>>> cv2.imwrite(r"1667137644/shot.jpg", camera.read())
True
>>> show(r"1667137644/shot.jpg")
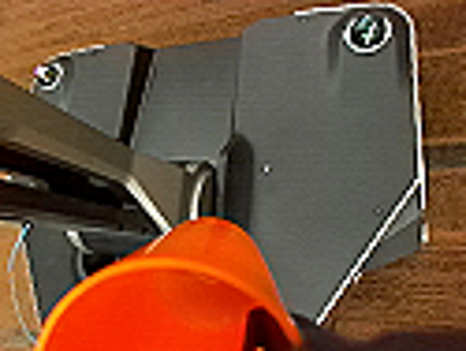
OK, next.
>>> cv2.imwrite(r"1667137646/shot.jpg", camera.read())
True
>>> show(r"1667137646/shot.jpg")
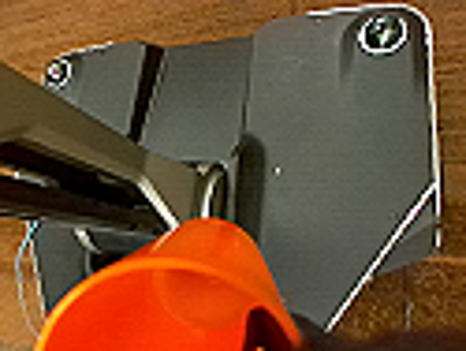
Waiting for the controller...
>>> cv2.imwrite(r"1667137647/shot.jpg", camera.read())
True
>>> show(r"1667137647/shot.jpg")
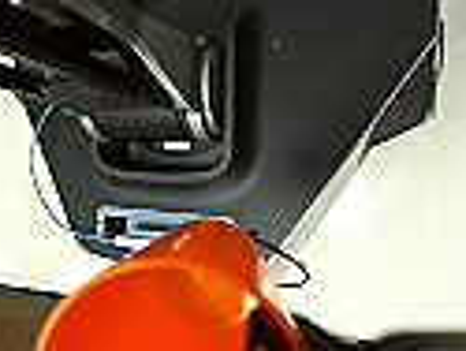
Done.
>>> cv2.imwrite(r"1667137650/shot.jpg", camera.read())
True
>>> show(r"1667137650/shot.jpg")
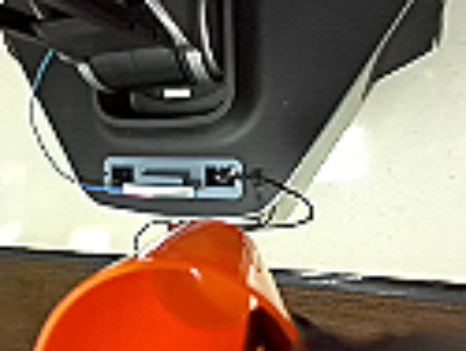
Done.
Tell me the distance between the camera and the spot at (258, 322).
Approximately 13.7 centimetres.
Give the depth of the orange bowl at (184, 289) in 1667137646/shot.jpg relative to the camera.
Approximately 17.3 centimetres.
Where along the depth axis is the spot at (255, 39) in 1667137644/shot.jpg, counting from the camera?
Approximately 49.0 centimetres.
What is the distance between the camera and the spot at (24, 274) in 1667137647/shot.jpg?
Approximately 108.5 centimetres.
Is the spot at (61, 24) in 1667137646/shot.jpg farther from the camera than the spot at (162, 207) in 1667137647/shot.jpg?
Yes.
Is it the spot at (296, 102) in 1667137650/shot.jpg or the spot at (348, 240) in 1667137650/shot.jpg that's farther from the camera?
The spot at (348, 240) in 1667137650/shot.jpg.
